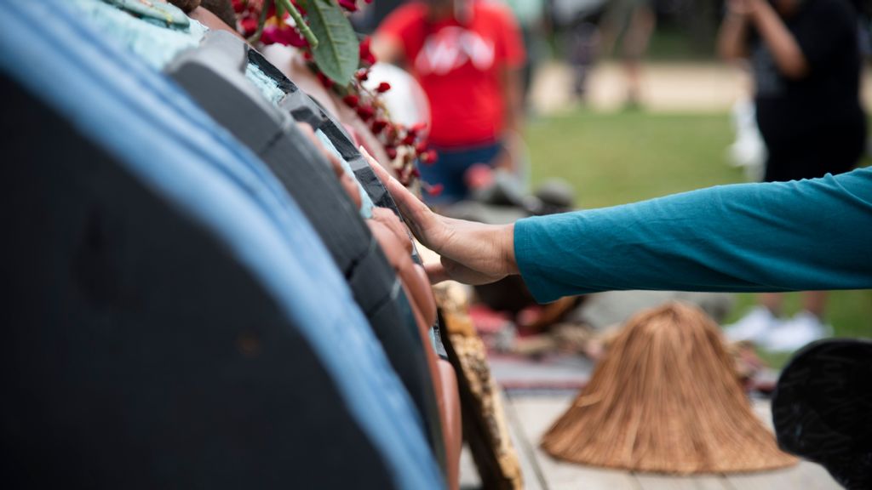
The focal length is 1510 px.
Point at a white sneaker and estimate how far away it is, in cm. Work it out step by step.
Pixel: (796, 333)
Opposite edges: (763, 344), (829, 325)
Size in pixels = √((829 - 763)² + (344 - 325)²) = 69 px
Real size ≈ 19.9 cm
Depth = focal length · real size / size in pixels = 1510 · 19.9 / 69 = 435.5 cm
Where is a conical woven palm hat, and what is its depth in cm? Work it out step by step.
Pixel: (665, 405)
Opposite edges: (575, 401), (751, 408)
Size in pixels = √((751 - 575)² + (408 - 401)²) = 176 px
Real size ≈ 31.0 cm
Depth = focal length · real size / size in pixels = 1510 · 31.0 / 176 = 266.0 cm
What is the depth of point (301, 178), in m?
1.515
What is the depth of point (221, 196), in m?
1.427
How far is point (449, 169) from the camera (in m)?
4.933
